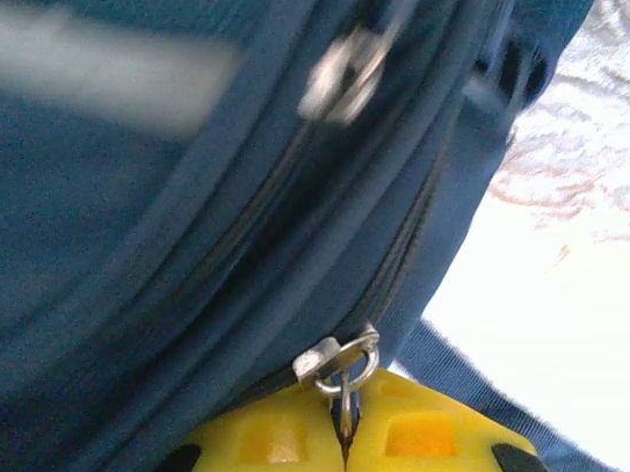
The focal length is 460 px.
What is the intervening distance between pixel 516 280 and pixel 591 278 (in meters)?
0.04

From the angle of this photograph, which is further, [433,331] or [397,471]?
[433,331]

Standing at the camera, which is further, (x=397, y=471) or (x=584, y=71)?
(x=584, y=71)

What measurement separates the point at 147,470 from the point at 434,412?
42 millimetres

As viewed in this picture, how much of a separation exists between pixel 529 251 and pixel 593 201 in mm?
49

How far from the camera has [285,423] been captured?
7.1 cm

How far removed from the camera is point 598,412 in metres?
0.21

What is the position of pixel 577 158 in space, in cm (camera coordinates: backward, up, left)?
(-23.4, 4.1, -13.8)

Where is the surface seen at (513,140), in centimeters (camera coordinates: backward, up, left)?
(-22.4, 4.8, -10.0)

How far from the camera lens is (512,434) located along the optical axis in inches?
2.57

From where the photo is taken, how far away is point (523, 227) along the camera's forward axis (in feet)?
0.73

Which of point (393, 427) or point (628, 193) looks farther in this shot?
point (628, 193)

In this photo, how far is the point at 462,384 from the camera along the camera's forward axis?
204 mm

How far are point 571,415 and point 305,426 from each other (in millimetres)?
194

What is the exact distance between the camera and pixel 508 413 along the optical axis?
205 millimetres

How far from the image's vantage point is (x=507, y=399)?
206 mm

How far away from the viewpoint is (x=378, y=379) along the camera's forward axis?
8.3 centimetres
